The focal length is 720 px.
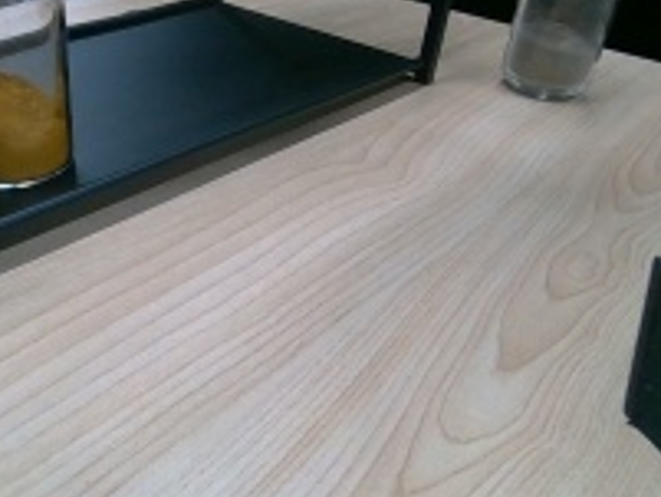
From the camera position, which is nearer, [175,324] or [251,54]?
[175,324]

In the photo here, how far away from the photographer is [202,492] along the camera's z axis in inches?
8.01

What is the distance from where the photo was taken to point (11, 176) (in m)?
0.306

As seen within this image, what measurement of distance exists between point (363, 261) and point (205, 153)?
0.107 m

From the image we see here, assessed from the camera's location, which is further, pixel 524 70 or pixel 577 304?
pixel 524 70

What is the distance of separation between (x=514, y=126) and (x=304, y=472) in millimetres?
328

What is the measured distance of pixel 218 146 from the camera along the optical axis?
373 mm

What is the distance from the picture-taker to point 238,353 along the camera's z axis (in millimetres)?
256

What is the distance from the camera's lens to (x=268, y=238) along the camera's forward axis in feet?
1.067

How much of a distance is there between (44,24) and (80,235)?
0.299 ft

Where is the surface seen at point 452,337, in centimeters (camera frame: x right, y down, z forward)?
(4.5, 3.4, 28.6)

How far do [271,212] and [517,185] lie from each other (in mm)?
144

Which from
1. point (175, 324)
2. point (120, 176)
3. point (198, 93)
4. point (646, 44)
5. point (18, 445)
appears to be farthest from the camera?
point (646, 44)

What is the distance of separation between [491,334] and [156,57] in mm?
307

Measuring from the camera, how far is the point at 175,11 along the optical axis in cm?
56.6

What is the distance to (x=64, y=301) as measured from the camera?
264mm

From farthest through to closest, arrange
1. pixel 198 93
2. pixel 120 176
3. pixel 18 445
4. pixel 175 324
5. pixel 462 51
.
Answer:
pixel 462 51 → pixel 198 93 → pixel 120 176 → pixel 175 324 → pixel 18 445

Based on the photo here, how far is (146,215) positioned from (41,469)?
0.494 ft

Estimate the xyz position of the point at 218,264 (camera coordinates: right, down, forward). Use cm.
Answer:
(-4.8, 0.7, 30.2)

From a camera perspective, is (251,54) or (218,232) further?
(251,54)

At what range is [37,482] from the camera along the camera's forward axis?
0.195 meters

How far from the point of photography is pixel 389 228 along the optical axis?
0.349 meters

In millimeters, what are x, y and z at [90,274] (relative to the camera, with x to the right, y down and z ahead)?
(-98, 11, 282)
